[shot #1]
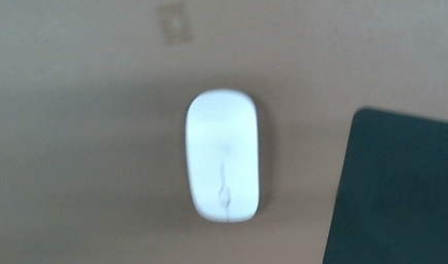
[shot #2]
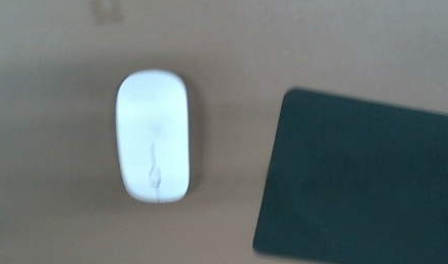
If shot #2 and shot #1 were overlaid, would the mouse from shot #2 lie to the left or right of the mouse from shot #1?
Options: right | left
left
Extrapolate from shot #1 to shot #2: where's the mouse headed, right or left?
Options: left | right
left
